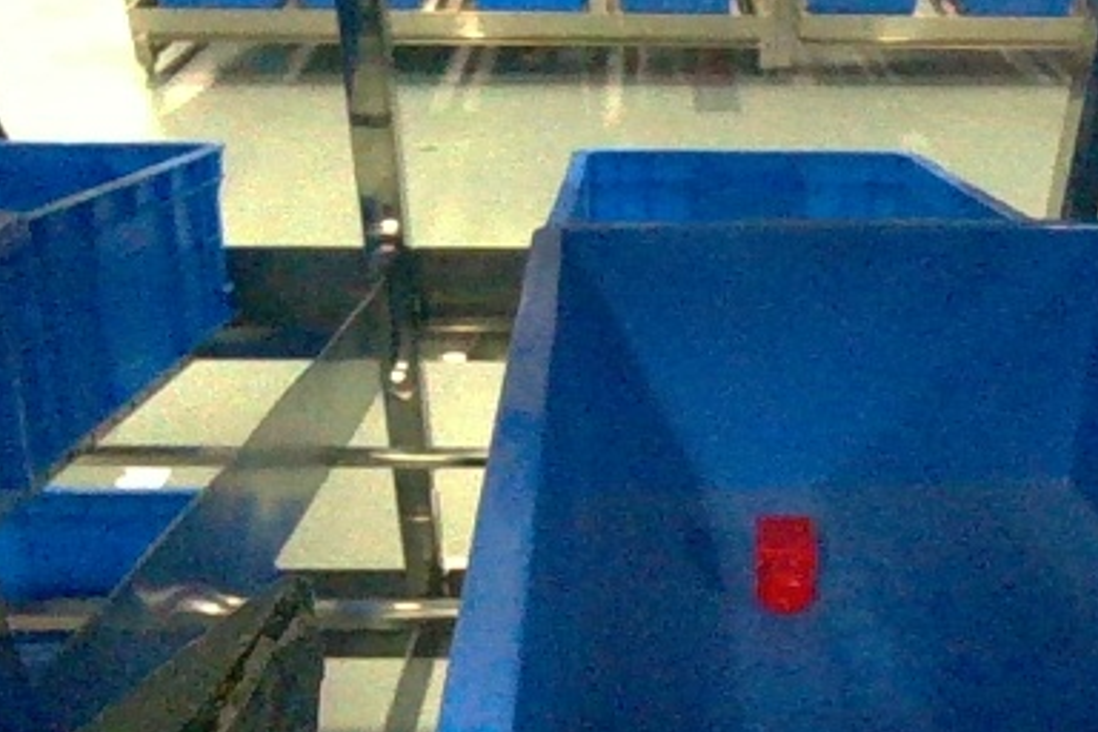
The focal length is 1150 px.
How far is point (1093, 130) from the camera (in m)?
1.06
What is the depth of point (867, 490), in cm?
71.8
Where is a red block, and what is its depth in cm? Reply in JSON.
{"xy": [787, 561], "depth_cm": 58.9}
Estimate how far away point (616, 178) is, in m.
1.08
